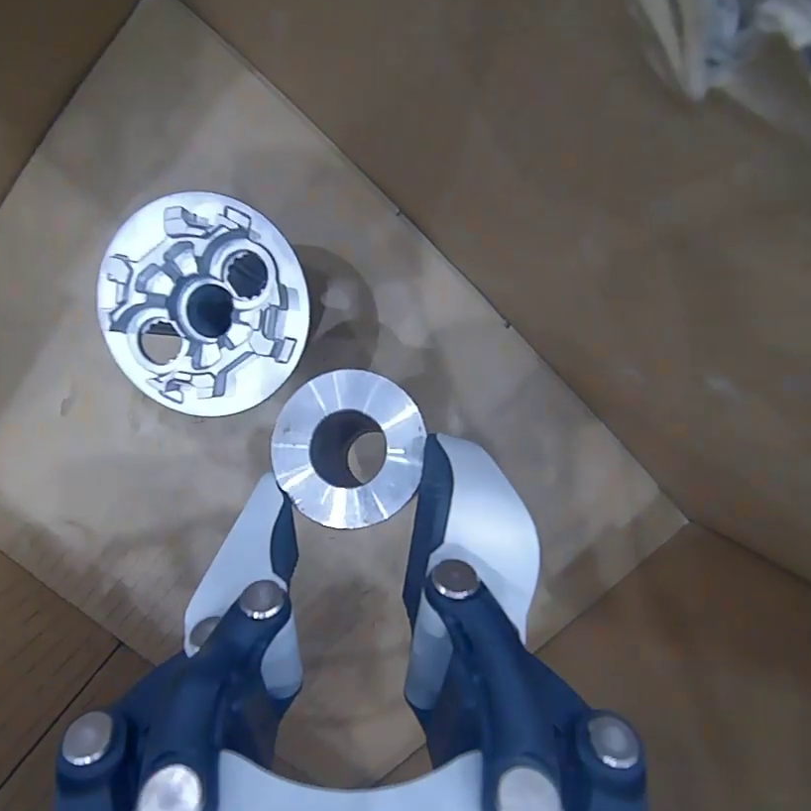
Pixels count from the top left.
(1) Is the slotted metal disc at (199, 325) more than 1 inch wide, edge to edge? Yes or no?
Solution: Yes.
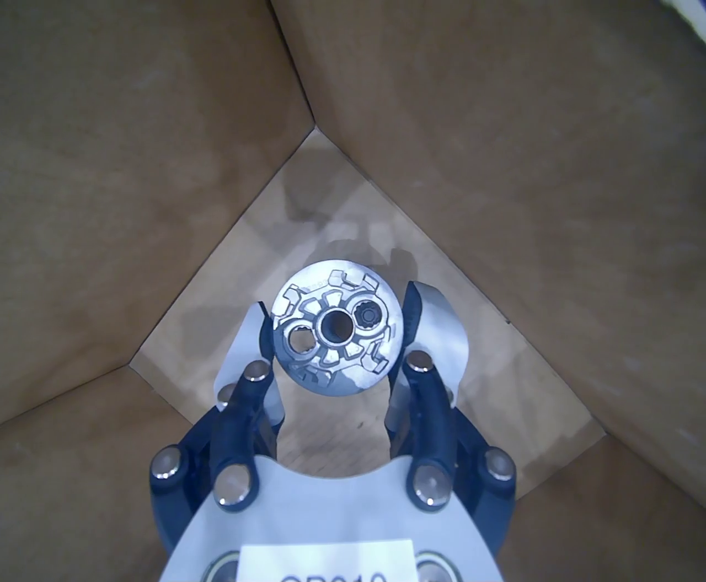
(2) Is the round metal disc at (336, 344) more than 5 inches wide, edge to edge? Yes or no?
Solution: No.
